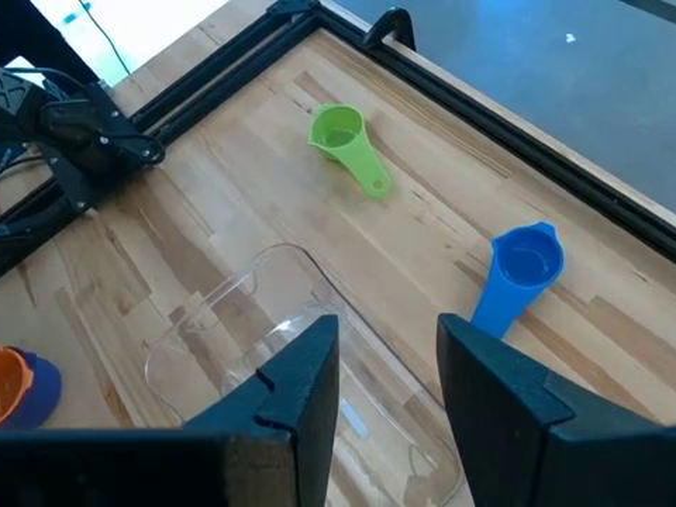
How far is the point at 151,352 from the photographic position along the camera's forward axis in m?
0.51

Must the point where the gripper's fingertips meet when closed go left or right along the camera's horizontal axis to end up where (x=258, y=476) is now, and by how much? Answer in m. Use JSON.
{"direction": "left", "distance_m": 0.021}

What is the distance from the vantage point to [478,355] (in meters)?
0.08

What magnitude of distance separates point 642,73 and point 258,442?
1883mm

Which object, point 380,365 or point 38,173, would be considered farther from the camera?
point 38,173

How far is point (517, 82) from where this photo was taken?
160.3 centimetres

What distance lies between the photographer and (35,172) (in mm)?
680

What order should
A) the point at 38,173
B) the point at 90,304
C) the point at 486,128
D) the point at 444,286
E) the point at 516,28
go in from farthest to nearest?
the point at 516,28, the point at 38,173, the point at 90,304, the point at 486,128, the point at 444,286

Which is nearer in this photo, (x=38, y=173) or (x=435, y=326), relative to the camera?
(x=435, y=326)

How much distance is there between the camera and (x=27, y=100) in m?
0.50

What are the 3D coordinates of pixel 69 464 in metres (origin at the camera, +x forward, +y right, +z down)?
(0.035, -0.020, 0.016)

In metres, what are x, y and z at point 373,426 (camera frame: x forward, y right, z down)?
(0.418, 0.033, 0.159)

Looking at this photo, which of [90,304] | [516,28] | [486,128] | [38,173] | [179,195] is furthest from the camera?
[516,28]

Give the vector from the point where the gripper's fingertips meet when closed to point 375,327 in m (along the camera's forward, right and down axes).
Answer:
(0.350, 0.025, 0.055)

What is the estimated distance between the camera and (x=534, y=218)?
1.528 feet

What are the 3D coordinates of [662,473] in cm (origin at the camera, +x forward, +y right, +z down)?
(4.0, 2.9, 2.0)

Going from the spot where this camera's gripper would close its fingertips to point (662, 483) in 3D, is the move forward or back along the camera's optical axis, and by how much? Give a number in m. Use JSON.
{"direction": "back", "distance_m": 0.069}

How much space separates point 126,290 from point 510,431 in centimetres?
55.9

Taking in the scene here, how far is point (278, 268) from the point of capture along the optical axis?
0.52 meters

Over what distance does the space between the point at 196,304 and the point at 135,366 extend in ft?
0.30

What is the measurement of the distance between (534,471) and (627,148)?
1633 millimetres

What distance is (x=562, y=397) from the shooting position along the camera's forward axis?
65mm

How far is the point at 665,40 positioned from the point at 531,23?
45.2cm

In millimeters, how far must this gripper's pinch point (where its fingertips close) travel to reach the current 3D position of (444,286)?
363

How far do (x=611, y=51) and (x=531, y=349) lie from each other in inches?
63.03

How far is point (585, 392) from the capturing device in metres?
0.07

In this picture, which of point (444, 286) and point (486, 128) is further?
point (486, 128)
